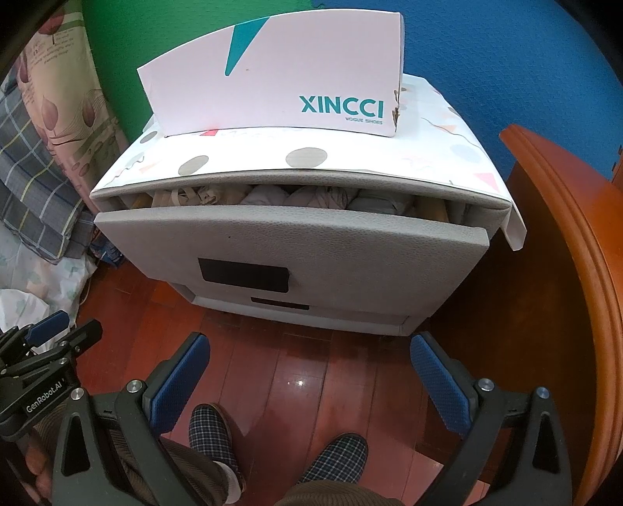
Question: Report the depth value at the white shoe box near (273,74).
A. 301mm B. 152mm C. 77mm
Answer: B

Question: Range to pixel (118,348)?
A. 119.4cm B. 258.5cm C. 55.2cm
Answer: C

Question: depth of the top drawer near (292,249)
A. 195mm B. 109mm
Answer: A

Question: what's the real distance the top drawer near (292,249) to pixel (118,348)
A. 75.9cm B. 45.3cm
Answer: A

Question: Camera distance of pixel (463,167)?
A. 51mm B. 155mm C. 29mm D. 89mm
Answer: B

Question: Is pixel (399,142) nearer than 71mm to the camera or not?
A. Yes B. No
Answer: B

